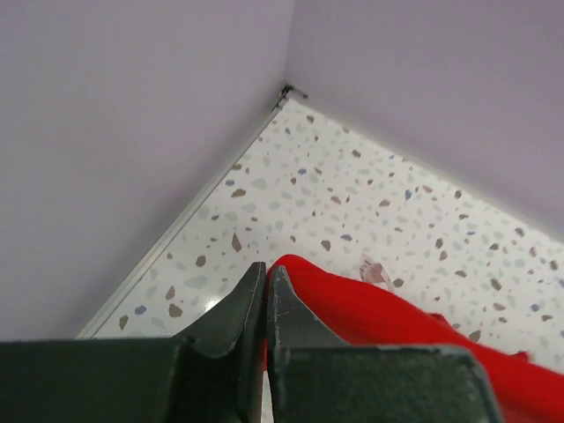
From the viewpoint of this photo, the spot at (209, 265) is 21 inches away.
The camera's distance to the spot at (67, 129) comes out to 12 inches.
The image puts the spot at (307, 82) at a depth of 27 inches.
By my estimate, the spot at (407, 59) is 22 inches from the camera.
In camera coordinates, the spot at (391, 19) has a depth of 20 inches.
